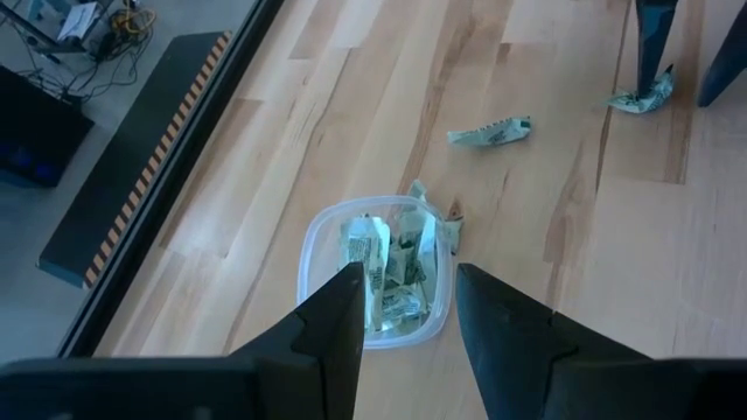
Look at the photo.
How far am I from the packet-filled bin at pixel x=376, y=274, measured at the fingertips? In inches, please. Roughly is fine.
approximately 4 inches
